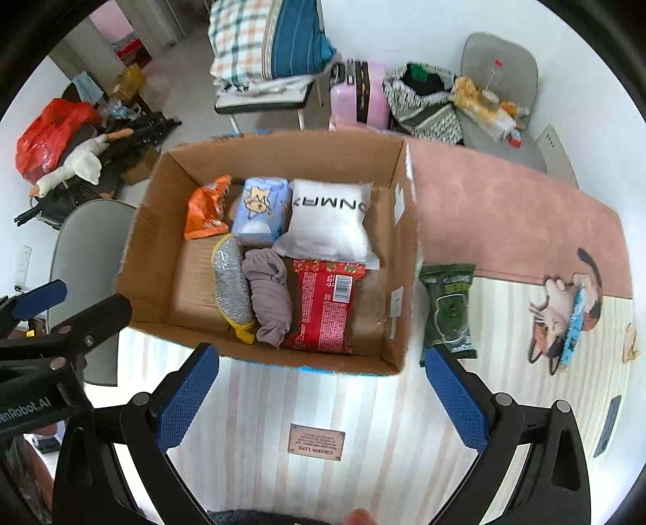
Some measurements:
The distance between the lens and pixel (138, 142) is 1.19 meters.
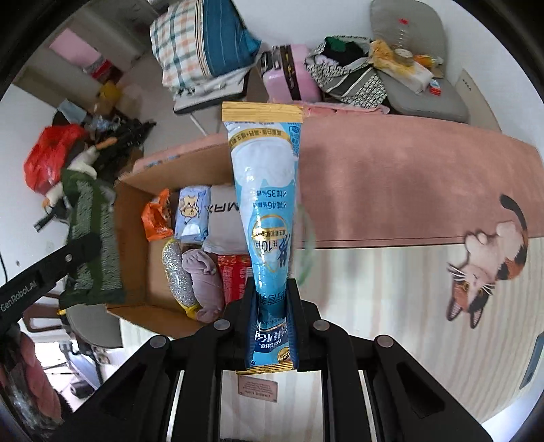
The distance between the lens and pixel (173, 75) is 0.75 meters.
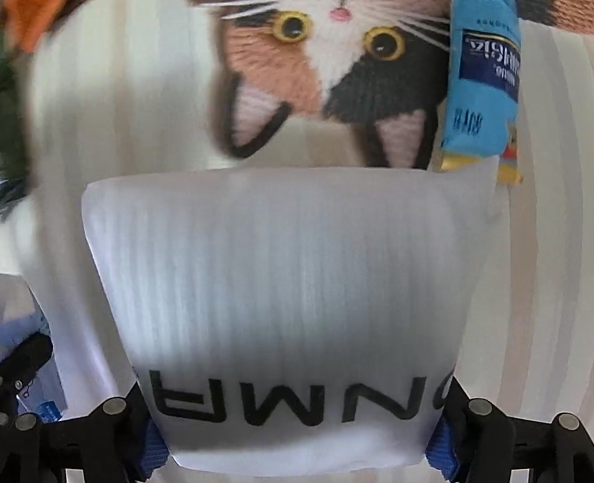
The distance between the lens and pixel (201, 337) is 0.07 meters.
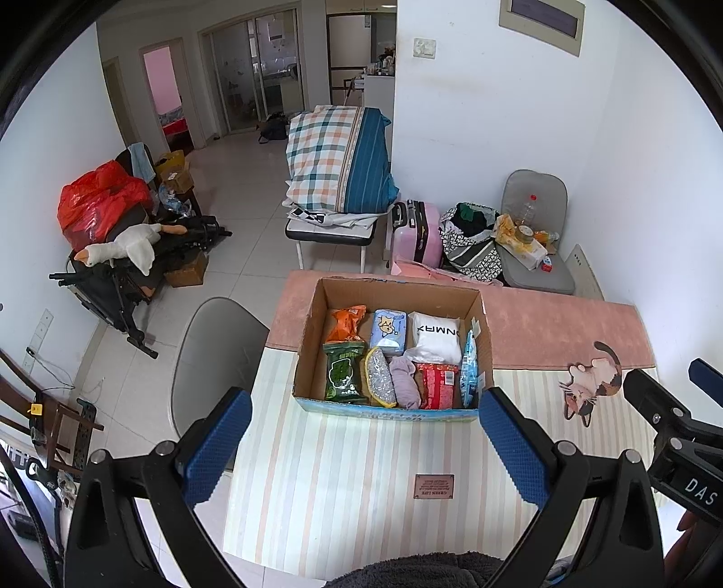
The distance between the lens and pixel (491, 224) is 1.25 meters.
